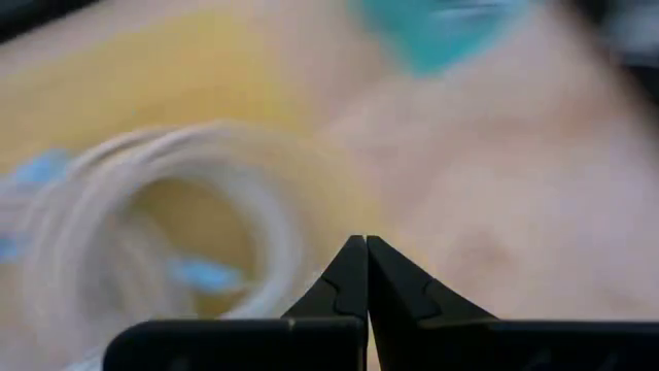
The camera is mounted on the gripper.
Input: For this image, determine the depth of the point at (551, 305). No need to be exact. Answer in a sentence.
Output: The estimated depth of the point at (551, 305) from the camera is 28 centimeters.
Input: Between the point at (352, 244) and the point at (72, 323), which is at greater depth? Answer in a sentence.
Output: Comparing the point at (352, 244) with the point at (72, 323), the object at greater depth is the point at (72, 323).
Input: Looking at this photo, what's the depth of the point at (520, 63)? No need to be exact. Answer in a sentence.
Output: The camera is separated from the point at (520, 63) by 33 centimeters.
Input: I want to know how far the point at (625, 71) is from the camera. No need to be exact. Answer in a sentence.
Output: The point at (625, 71) has a depth from the camera of 38 centimeters.
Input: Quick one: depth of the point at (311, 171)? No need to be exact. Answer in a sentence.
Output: The depth at the point at (311, 171) is 24 centimeters.
